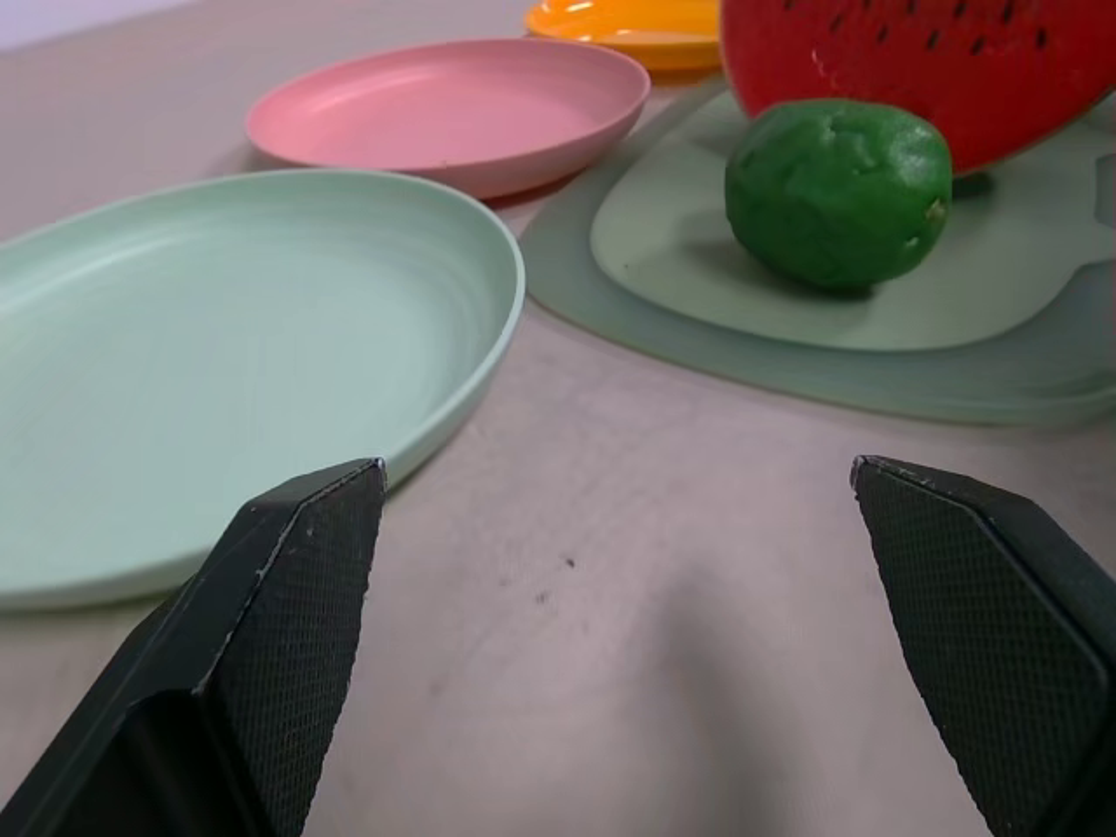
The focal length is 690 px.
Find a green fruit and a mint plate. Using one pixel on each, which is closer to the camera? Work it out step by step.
Green fruit: at (837, 190), depth ≈ 18.3 cm
Mint plate: at (211, 349), depth ≈ 21.3 cm
Comparison: 18.3 < 21.3
Answer: green fruit
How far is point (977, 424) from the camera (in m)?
0.173
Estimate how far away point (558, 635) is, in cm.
13.7
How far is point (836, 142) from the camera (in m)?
0.183
